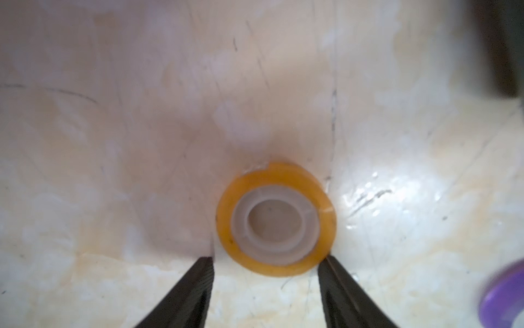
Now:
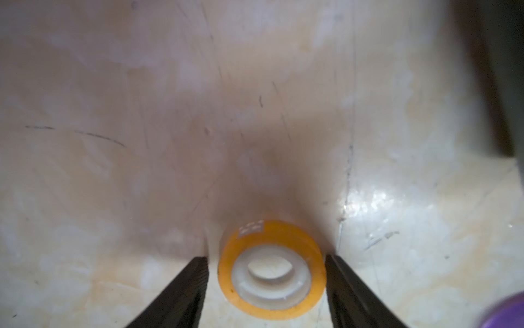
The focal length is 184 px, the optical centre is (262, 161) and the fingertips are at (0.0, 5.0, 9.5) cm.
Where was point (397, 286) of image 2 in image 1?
[392, 252]
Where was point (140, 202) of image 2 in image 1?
[117, 165]
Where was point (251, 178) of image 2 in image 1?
[229, 133]
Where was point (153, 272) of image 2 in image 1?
[136, 242]
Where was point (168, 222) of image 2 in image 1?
[147, 187]
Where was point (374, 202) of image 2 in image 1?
[363, 157]
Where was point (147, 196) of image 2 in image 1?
[124, 158]
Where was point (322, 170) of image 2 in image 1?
[304, 122]
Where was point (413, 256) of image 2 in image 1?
[407, 218]
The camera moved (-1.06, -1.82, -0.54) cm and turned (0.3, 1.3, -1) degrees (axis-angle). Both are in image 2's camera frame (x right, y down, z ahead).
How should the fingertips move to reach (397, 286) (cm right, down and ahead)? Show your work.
Same point in image 1: (392, 252)
Lens distortion: small
With the camera's turn undone = (392, 252) rotated by (-0.3, -1.3, 1) degrees = (385, 254)
Parallax in y = 254 − 286 = -32 px
Pixels from centre = 254 − 161 = 93 px
Depth = (focal length × move down − pixels from centre × move ahead) / parallax = (184 × (-1.82) − 93 × (-0.54)) / (-32) = (-334.88 − (-50.22)) / (-32) = -284.66 / (-32) = 8.9 cm
Right of the camera ≈ 6.6 cm
Down from the camera ≈ 5.7 cm
Offset = (right, down, depth) − fingertips = (6.6, 5.7, 8.9) − (0.0, 5.0, 9.5) = (6.6, 0.7, -0.6) cm
Is that point where the fingertips would close? no
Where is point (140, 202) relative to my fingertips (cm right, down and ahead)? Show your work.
Same point in image 1: (117, 165)
Lens distortion: small
With the camera's turn undone = (117, 165) rotated by (-0.3, -1.3, 1) degrees = (110, 163)
Parallax in y = 163 − 202 = -39 px
Pixels from centre = 163 − 161 = 2 px
Depth = (focal length × move down − pixels from centre × move ahead) / parallax = (184 × (-1.82) − 2 × (-0.54)) / (-39) = (-334.88 − (-1.08)) / (-39) = -333.8 / (-39) = 8.6 cm
Right of the camera = (x − centre x) × depth / focal length = (140 − 262) × 8.6 / 184 = -5.7 cm
Down from the camera = (y − centre y) × depth / focal length = (202 − 161) × 8.6 / 184 = 1.9 cm
Offset = (right, down, depth) − fingertips = (-5.7, 1.9, 8.6) − (0.0, 5.0, 9.5) = (-5.7, -3.1, -0.9) cm
Is that point where the fingertips would close? no
